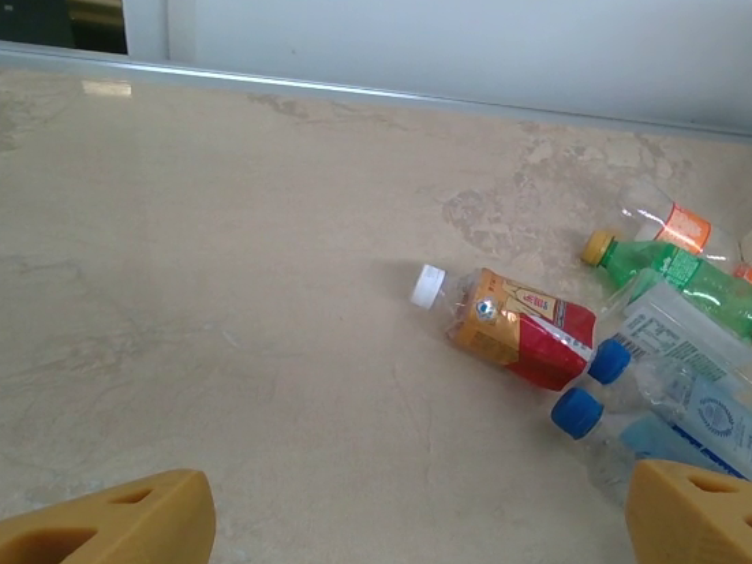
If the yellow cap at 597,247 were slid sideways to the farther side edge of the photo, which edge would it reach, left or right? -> Left.
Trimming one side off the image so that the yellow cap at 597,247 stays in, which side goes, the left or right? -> Left.
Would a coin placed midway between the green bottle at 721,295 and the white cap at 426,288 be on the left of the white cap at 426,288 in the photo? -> No.
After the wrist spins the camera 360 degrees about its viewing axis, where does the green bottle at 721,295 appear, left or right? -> Right.
